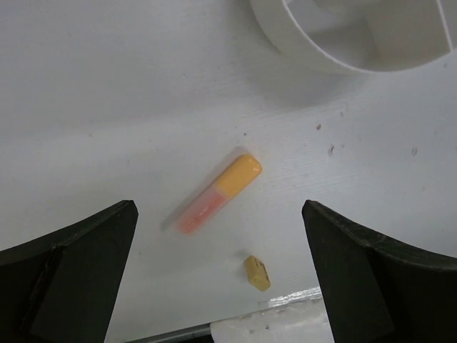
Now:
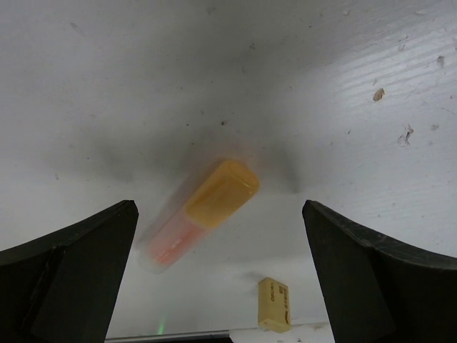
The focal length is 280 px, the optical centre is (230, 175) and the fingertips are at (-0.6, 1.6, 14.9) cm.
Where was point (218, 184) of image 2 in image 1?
[241, 165]
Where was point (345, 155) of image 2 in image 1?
[303, 158]
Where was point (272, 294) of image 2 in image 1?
[256, 264]
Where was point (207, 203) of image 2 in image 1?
[232, 178]
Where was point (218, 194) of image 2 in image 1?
[239, 171]
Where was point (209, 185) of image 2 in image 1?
[235, 167]
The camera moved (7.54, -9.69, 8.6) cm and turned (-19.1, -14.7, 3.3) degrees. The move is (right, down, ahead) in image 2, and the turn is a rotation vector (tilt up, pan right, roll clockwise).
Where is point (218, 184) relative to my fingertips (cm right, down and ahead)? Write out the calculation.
In image 1: (241, 165)
Lens distortion: small
Corrected for the turn = (241, 165) rotated by (19.1, 14.7, -3.3) degrees = (316, 60)
Parallax in y = 60 - 184 = -124 px
Pixels from centre = 60 - 175 = -115 px
Depth = (focal length * move down - pixels from centre * move ahead) / parallax = (280 * (-9.69) - (-115) * 8.6) / (-124) = (-2713.2 - (-989)) / (-124) = -1724.2 / (-124) = 13.9 cm
Right of the camera = (x - centre x) * depth / focal length = (218 - 230) * 13.9 / 280 = -0.6 cm
Down from the camera = (y - centre y) * depth / focal length = (184 - 175) * 13.9 / 280 = 0.4 cm
From the fingertips = (right, down, depth) - fingertips = (-0.6, 0.4, 13.9) - (-0.6, 1.6, 14.9) = (0.0, -1.2, -1.0) cm
Between the fingers? maybe
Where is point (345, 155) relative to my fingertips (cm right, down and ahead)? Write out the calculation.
In image 1: (303, 158)
Lens distortion: small
Corrected for the turn = (303, 158) rotated by (19.1, 14.7, -3.3) degrees = (394, 42)
Parallax in y = 42 - 155 = -113 px
Pixels from centre = 42 - 175 = -133 px
Depth = (focal length * move down - pixels from centre * move ahead) / parallax = (280 * (-9.69) - (-133) * 8.6) / (-113) = (-2713.2 - (-1143.8)) / (-113) = -1569.4 / (-113) = 13.9 cm
Right of the camera = (x - centre x) * depth / focal length = (345 - 230) * 13.9 / 280 = 5.7 cm
Down from the camera = (y - centre y) * depth / focal length = (155 - 175) * 13.9 / 280 = -1.0 cm
From the fingertips = (right, down, depth) - fingertips = (5.7, -1.0, 13.9) - (-0.6, 1.6, 14.9) = (6.3, -2.6, -1.0) cm
Between the fingers? no
